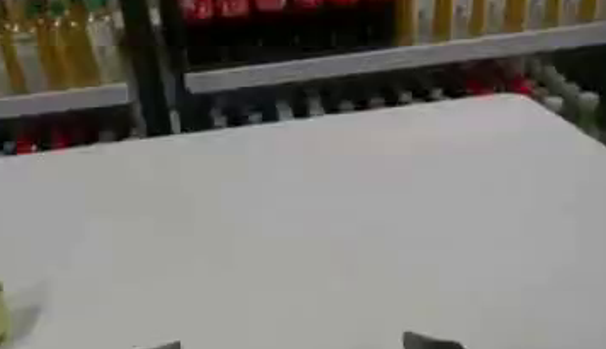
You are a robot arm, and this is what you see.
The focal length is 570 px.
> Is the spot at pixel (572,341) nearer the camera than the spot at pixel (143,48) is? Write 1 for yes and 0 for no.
1
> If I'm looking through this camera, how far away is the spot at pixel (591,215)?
44.5 cm
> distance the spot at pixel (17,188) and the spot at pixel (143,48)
51.0 cm
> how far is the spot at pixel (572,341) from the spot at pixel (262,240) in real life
22.9 cm
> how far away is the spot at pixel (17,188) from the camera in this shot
56.9 cm
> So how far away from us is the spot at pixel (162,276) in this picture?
41.0 cm
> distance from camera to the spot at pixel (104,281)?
40.8 cm
